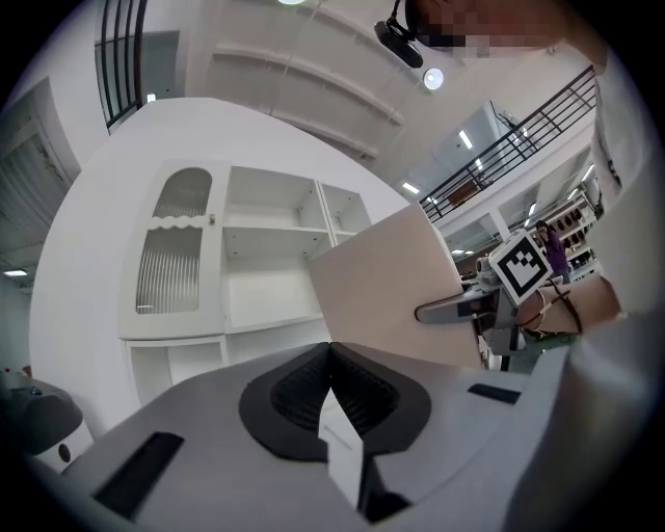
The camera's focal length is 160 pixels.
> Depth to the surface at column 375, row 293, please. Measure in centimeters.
24.5cm
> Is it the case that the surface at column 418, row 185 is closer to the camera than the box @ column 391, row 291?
No
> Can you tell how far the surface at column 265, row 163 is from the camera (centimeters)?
87.1cm
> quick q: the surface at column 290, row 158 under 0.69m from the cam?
No
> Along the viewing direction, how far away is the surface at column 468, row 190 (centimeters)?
295.9cm
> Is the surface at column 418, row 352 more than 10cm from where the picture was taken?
Yes
